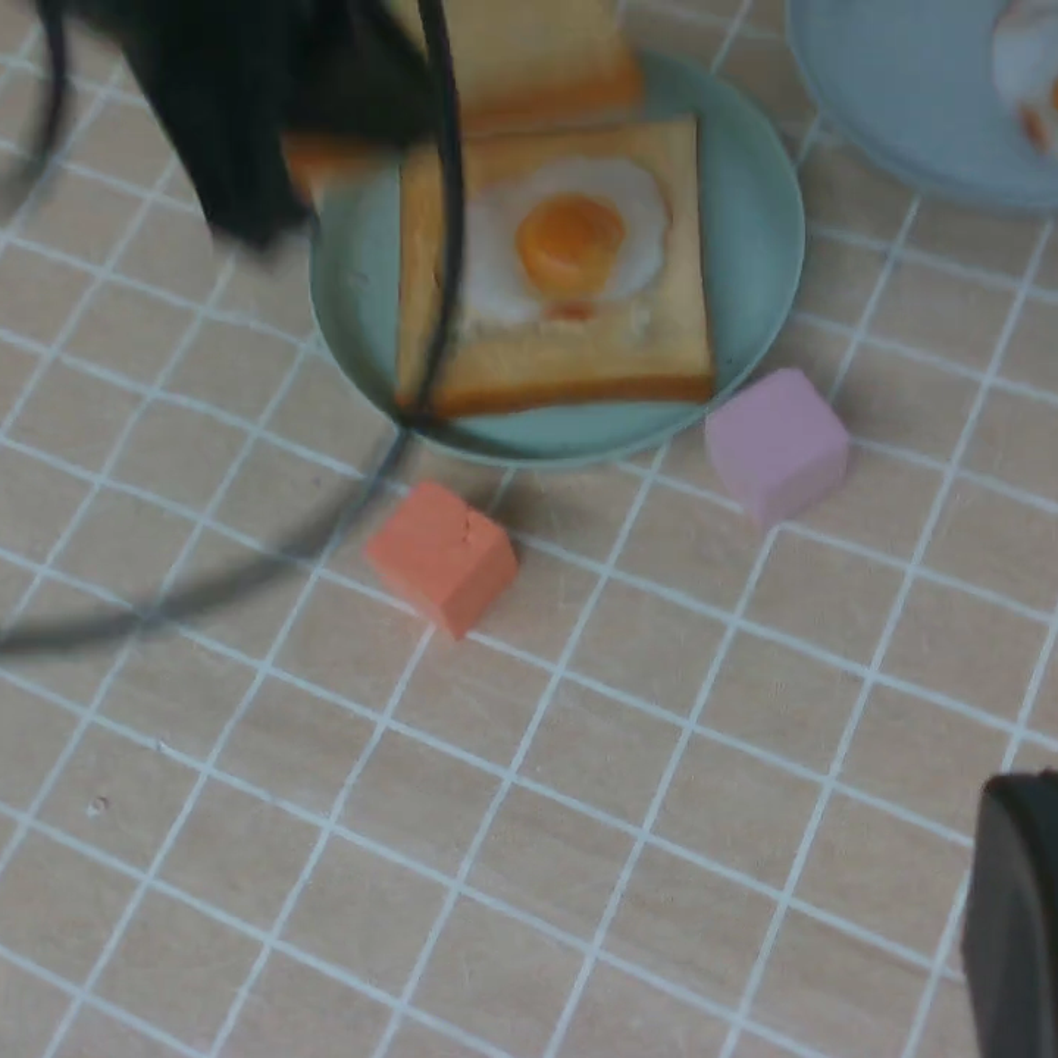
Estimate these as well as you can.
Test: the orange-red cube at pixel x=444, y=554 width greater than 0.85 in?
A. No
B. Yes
B.
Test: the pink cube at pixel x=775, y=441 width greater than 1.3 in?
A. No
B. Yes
B.
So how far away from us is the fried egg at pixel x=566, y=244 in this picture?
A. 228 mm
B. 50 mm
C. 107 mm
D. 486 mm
D.
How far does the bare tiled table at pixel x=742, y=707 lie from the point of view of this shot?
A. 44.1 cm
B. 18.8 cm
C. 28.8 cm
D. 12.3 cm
A.
